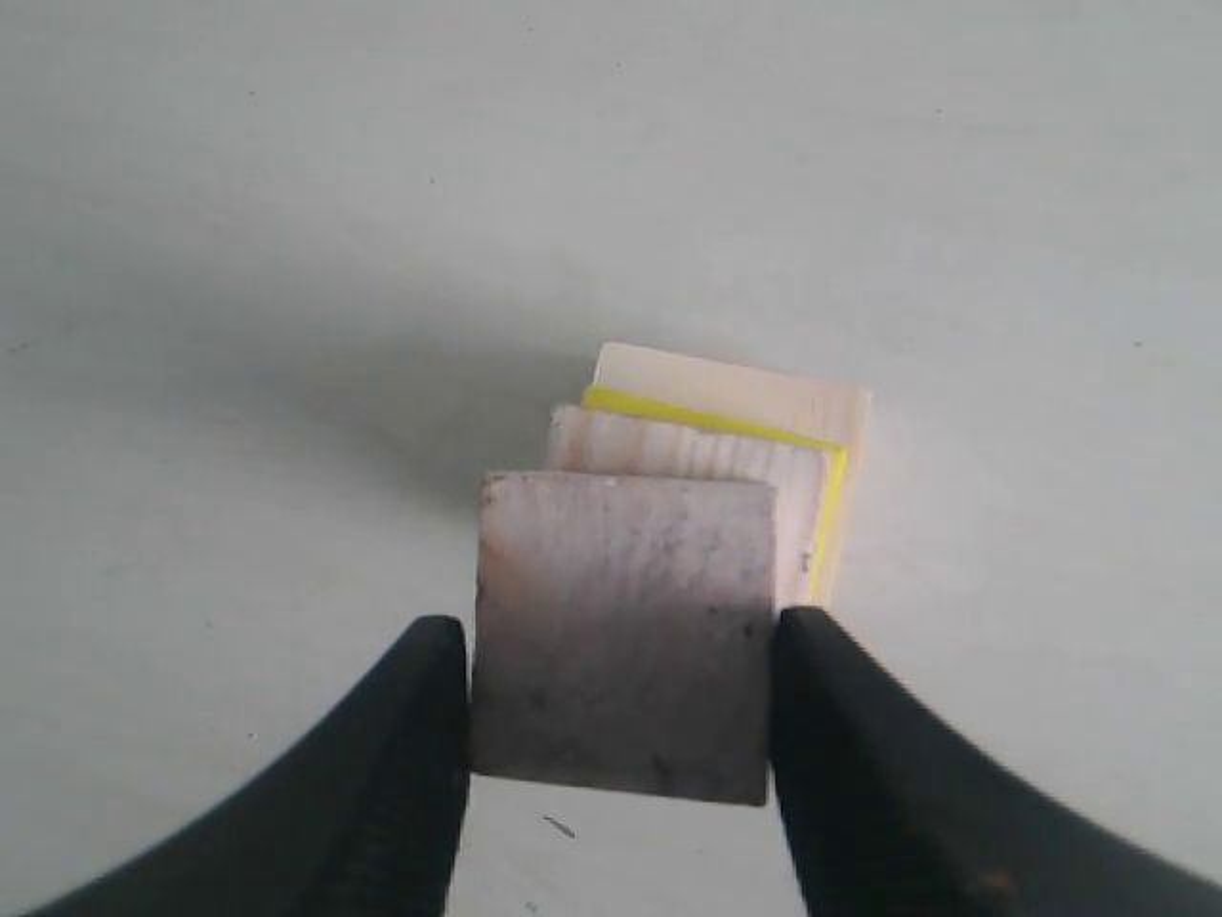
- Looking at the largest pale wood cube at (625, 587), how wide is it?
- 3.5cm.
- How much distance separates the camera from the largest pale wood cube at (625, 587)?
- 11.1cm.
